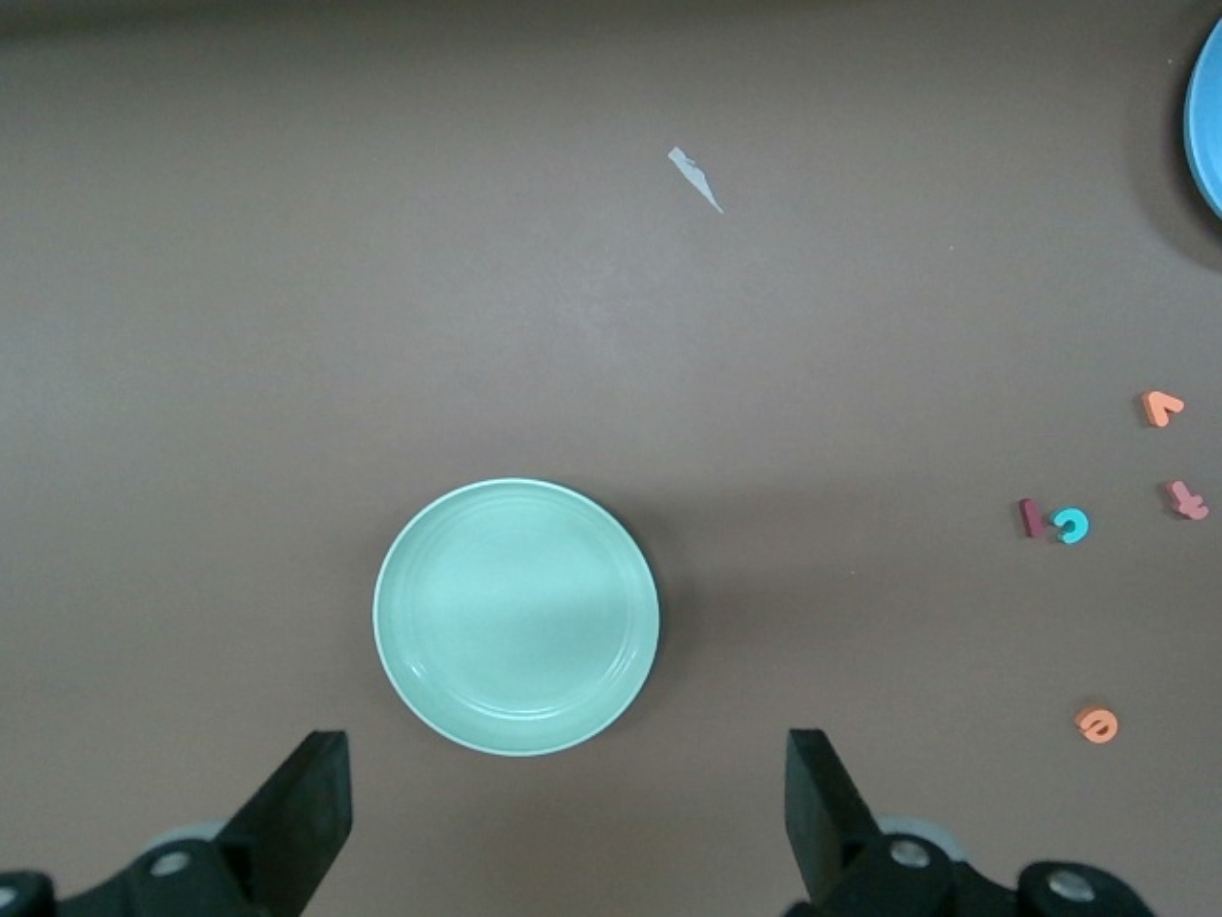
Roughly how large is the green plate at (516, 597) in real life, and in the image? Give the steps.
Real size: about 19.6 cm
Opposite edges: (416, 517), (616, 717)
Size in pixels = sqrt((616 - 416)^2 + (717 - 517)^2) = 283 px
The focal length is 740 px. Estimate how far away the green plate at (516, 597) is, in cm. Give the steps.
Distance from the camera = focal length * real size / size in pixels = 740 * 19.6 / 283 = 51.3 cm
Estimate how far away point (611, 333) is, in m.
0.518
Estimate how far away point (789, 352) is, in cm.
51.8
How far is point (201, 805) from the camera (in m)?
0.551
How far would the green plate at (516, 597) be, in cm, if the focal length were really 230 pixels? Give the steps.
Distance from the camera = focal length * real size / size in pixels = 230 * 19.6 / 283 = 15.9 cm
